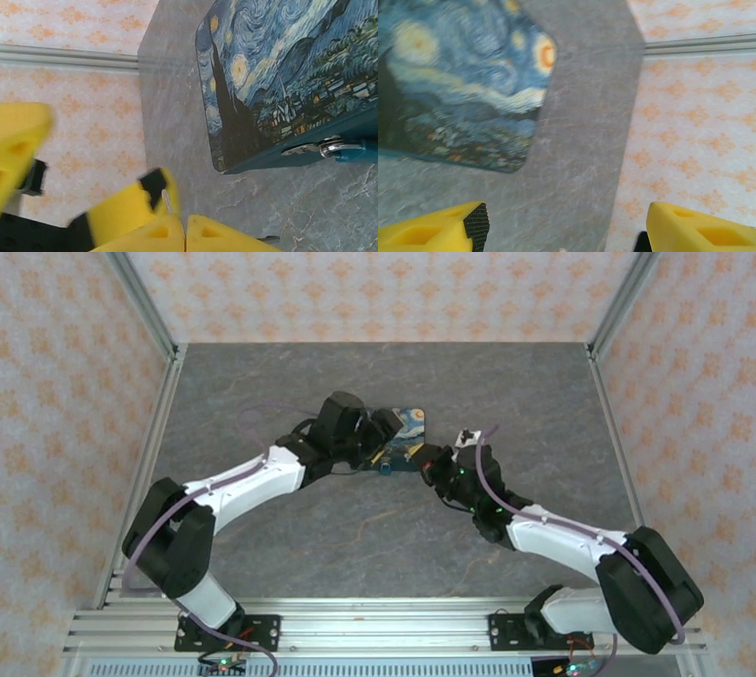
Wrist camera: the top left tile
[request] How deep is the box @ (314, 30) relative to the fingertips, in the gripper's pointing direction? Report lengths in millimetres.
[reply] 94 millimetres more.
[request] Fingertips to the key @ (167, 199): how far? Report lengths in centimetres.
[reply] Roughly 6.5 centimetres.
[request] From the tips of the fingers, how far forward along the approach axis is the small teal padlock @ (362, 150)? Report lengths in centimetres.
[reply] 9.5 centimetres ahead.
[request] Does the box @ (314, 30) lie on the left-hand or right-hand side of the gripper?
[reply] For the box @ (314, 30), it's right.
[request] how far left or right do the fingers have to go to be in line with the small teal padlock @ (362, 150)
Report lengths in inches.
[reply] Looks like 4.0 inches to the right.
